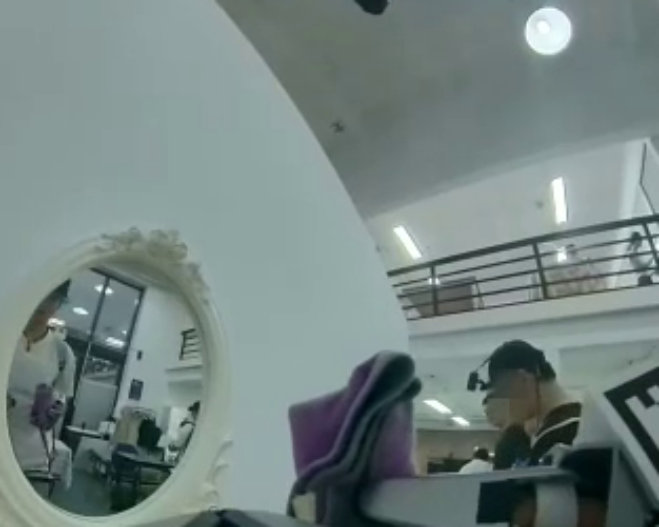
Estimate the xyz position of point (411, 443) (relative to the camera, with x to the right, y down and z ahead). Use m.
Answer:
(0.051, 0.095, 0.166)

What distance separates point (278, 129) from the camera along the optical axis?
54.36 inches

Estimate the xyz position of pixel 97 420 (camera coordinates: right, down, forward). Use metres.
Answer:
(-0.452, 0.301, 0.465)

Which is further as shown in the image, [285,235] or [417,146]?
[417,146]

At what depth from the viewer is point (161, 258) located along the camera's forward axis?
0.663 m

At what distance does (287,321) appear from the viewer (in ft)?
3.371

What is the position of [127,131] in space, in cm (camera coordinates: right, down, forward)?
(-46.9, -36.5, 70.7)

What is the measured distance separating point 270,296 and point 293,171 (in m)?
0.609

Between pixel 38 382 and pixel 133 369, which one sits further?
pixel 133 369

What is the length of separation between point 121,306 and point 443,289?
411.1cm

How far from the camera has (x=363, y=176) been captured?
5.219 metres

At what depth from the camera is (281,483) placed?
80.3 cm

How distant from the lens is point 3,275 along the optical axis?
14.67 inches

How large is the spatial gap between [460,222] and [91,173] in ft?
16.848

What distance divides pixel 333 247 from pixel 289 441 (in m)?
0.855

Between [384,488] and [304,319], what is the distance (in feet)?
3.226

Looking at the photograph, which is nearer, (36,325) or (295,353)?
(36,325)

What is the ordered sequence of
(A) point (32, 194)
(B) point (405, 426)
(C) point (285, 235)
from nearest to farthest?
(B) point (405, 426)
(A) point (32, 194)
(C) point (285, 235)

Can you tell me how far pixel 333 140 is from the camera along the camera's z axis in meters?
5.081

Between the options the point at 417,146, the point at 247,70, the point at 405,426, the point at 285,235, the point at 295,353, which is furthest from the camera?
the point at 417,146

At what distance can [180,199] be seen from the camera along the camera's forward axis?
78.5cm

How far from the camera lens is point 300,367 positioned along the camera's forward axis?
1020mm

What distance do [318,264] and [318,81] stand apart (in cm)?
405.7
